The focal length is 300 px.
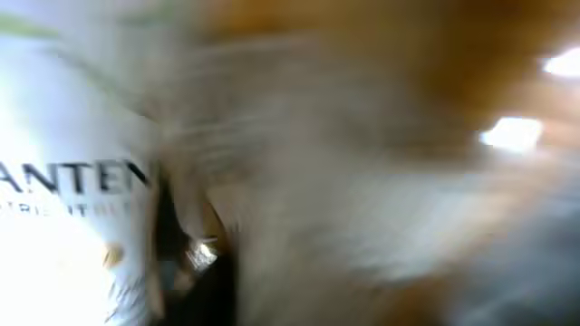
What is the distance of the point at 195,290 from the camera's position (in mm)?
70

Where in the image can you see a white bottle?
(62, 181)
